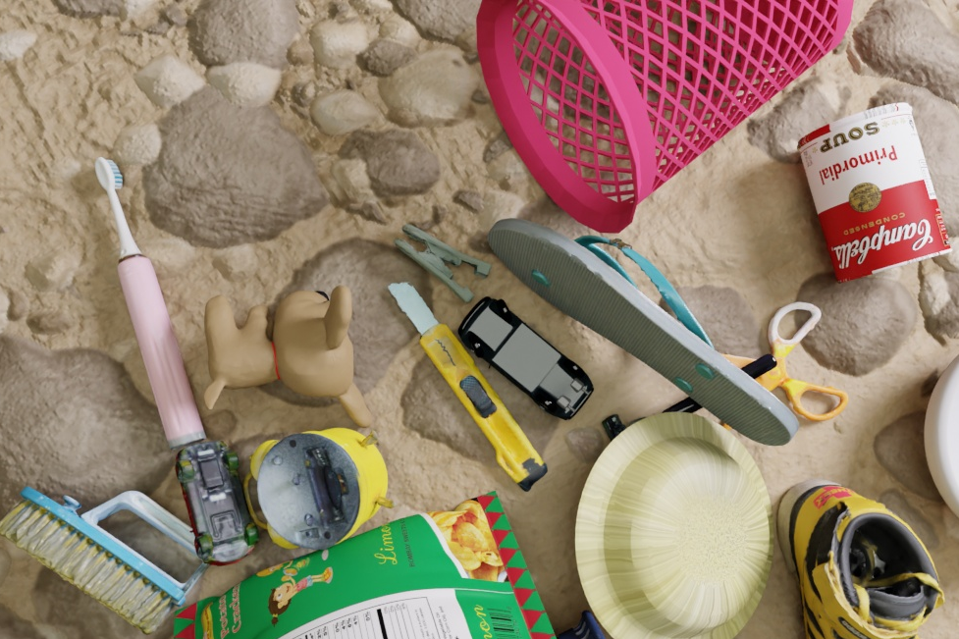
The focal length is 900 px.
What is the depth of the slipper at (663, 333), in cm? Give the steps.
Edges: (494, 223), (796, 429)
Physical span parallel to the image plane: about 26.7 cm
Span in pixels = sqrt((796 - 494)^2 + (429 - 223)^2) = 366 px
Distance from the camera = focal length * physical span / span in pixels = 900 * 26.7 / 366 = 65.7 cm
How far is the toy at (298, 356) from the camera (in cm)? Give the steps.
Edges: (204, 401), (365, 401)
Physical span parallel to the image plane: about 11.6 cm
Span in pixels = 365 - 204 = 161 px
Distance from the camera = focal length * physical span / span in pixels = 900 * 11.6 / 161 = 64.8 cm
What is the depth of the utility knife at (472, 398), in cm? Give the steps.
Edges: (396, 282), (535, 483)
Physical span parallel to the image plane: about 18.8 cm
Span in pixels = sqrt((535 - 396)^2 + (483 - 282)^2) = 244 px
Distance from the camera = focal length * physical span / span in pixels = 900 * 18.8 / 244 = 69.3 cm
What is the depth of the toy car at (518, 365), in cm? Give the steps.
Edges: (469, 310), (583, 406)
Physical span parallel to the image plane: about 11.3 cm
Span in pixels = sqrt((583 - 469)^2 + (406 - 310)^2) = 149 px
Distance from the camera = focal length * physical span / span in pixels = 900 * 11.3 / 149 = 68.3 cm
